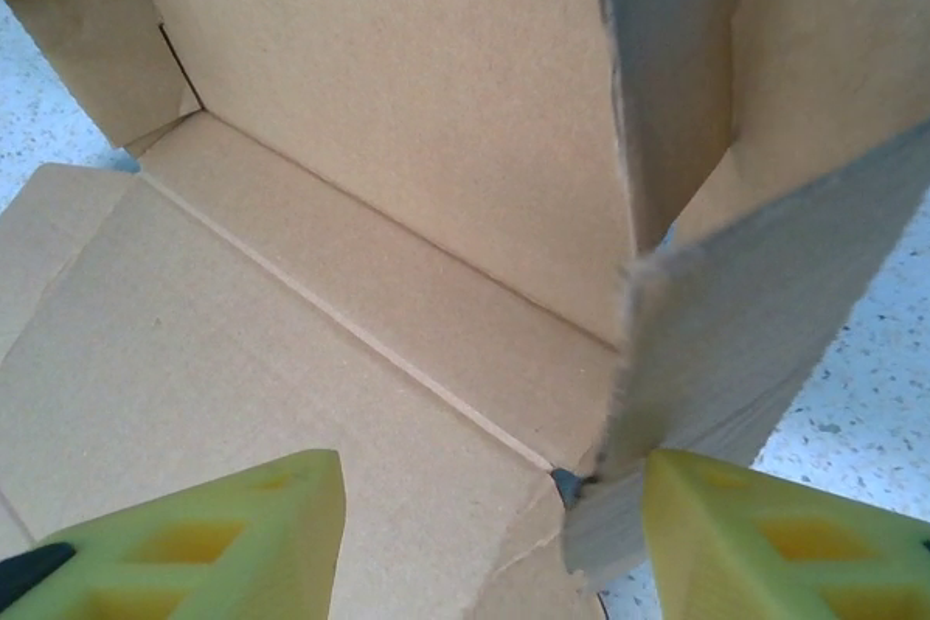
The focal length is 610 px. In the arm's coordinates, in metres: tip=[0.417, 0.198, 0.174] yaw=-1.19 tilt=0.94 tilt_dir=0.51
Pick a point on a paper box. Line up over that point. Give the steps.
Paper box: pixel (303, 30)
Spot straight below the gripper: (560, 524)
Error right in the image ≈ -0.071 m
Error up in the image ≈ 0.152 m
Image right, in the arm's axes = (cos(yaw), sin(yaw)) = (cos(-1.19), sin(-1.19)) = (0.372, -0.928)
Image up, in the arm's axes = (-sin(yaw), cos(yaw)) = (0.928, 0.372)
Move = error right * image right + error up * image up = -0.071 * (0.372, -0.928) + 0.152 * (0.928, 0.372) = (0.115, 0.122) m
New position = tip + move = (0.417, 0.198) + (0.115, 0.122) = (0.532, 0.320) m
Distance to move = sqrt(0.115^2 + 0.122^2) = 0.168 m
Lined up before the move (within 0.02 m)? 0.168 >= 0.02, so no
